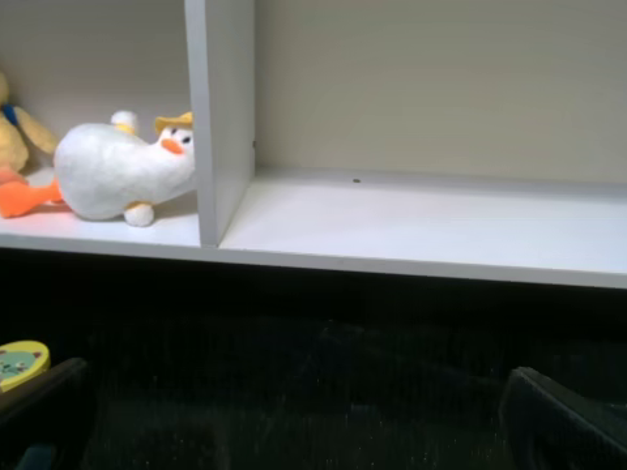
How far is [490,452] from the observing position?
0.888 feet

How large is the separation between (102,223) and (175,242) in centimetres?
6.8

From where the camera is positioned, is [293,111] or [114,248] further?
[293,111]

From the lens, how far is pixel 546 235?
0.347 meters

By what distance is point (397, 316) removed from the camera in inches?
15.18

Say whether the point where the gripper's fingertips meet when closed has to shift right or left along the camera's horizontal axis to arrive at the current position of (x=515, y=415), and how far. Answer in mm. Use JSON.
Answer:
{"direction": "right", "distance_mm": 46}

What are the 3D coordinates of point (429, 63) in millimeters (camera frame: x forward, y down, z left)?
(402, -160, -107)

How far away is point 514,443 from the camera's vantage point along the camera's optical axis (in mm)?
93

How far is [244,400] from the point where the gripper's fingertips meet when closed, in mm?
221

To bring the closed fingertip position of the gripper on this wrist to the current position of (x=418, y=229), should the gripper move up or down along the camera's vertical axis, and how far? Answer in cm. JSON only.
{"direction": "up", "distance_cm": 3.6}

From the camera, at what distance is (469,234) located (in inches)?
13.56

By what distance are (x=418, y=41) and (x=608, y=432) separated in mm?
391

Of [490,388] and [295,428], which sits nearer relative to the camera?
[295,428]

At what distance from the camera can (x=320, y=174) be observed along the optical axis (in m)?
0.444

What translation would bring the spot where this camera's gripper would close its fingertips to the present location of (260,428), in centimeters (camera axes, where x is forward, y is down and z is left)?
(17.9, 9.6, 3.2)

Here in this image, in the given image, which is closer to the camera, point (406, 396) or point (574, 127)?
point (406, 396)

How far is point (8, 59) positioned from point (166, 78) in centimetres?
15.5

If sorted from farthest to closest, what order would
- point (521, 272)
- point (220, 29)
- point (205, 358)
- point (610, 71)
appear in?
point (610, 71)
point (205, 358)
point (521, 272)
point (220, 29)

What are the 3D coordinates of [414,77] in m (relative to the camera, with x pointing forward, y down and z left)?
(0.408, -0.149, -0.095)

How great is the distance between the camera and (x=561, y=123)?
1.375 ft

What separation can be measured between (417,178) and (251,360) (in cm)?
24.6

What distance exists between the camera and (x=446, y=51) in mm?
397

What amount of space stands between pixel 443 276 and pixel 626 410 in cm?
15.8

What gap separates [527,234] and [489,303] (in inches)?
3.37

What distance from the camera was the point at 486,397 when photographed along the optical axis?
1.014 ft

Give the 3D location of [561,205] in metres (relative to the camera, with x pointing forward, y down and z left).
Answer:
(0.398, -0.027, -0.226)

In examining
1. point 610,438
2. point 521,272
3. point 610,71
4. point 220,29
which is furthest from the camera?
point 610,71
